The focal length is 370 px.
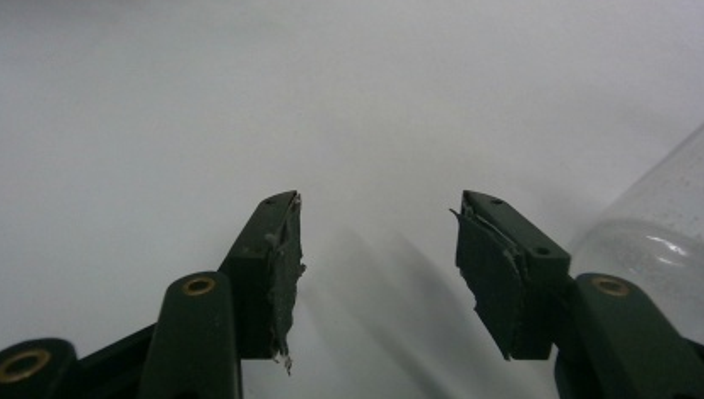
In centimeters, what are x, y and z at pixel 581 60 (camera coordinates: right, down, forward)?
(12.3, -7.5, 19.8)

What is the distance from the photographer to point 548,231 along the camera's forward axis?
13.3 cm

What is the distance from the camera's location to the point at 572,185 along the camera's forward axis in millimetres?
146

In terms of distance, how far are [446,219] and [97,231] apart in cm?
12.0

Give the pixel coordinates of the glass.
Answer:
(660, 231)

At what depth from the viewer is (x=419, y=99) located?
17.0 cm

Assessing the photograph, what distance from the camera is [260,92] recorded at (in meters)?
0.165

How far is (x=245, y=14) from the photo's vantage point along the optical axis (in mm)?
200

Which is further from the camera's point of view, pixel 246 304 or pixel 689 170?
pixel 689 170

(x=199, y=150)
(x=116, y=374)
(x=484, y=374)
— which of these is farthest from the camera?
(x=199, y=150)

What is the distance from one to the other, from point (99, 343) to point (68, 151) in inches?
3.11

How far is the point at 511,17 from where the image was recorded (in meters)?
0.218

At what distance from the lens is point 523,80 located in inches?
7.23

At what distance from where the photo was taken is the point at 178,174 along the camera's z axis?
137 millimetres

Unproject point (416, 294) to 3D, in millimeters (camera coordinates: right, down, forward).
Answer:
(20, 30, 117)

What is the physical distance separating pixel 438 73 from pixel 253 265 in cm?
14.9

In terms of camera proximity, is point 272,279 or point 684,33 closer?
point 272,279

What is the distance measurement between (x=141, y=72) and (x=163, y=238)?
0.301 feet
